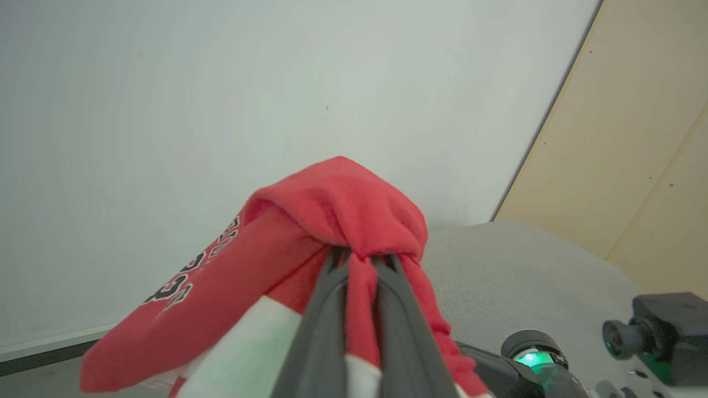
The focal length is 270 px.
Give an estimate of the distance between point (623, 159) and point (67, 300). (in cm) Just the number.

186.4

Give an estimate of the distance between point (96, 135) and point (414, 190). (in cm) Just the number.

87.2

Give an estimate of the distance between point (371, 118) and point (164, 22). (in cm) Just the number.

48.0

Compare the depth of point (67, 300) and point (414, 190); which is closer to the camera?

point (67, 300)

